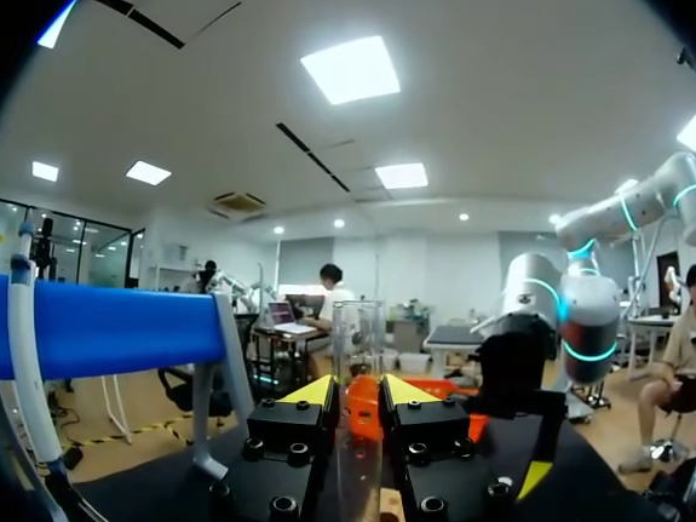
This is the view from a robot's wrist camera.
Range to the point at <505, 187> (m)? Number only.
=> 3.082
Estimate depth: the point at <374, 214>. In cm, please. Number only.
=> 451.4
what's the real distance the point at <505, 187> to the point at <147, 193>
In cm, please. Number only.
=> 556.1
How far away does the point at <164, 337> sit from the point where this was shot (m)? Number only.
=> 0.176
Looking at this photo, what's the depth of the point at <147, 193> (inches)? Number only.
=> 126.3
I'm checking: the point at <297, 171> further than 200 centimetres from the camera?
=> yes
